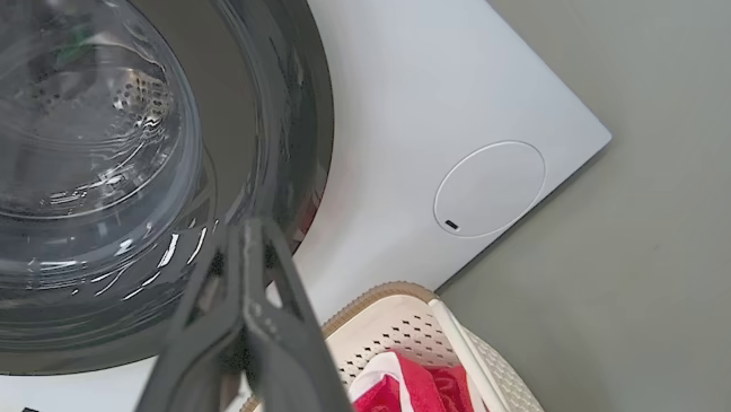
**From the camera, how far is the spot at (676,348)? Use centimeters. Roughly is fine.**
49 centimeters

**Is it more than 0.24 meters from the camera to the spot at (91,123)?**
yep

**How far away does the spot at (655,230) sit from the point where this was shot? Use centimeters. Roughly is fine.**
53 centimeters

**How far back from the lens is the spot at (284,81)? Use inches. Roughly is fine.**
14 inches

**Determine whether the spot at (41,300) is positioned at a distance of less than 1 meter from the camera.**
yep

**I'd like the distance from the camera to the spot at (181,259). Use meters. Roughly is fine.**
0.45 meters

